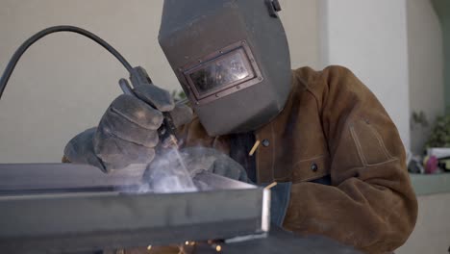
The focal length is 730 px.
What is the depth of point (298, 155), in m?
1.571
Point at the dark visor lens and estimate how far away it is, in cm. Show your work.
Pixel: (220, 72)
Endpoints: (193, 83), (244, 63)
Span in the image = √((244 - 193)² + (83 - 63)²) = 55 px
Real span ≈ 10.7 cm
Distance = focal length · real span / span in the image = 730 · 10.7 / 55 = 142.0 cm
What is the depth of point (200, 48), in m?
1.409
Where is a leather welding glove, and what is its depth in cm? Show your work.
Pixel: (127, 130)
Endpoints: (71, 162), (173, 101)
Span in the image = √((173 - 71)² + (162 - 101)²) = 119 px
Real span ≈ 19.2 cm
Distance = focal length · real span / span in the image = 730 · 19.2 / 119 = 117.8 cm
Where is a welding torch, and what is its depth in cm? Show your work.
Pixel: (167, 118)
Endpoints: (122, 78), (178, 147)
Span in the image = √((178 - 122)² + (147 - 78)²) = 89 px
Real span ≈ 14.6 cm
Distance = focal length · real span / span in the image = 730 · 14.6 / 89 = 119.8 cm
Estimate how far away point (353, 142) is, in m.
1.471
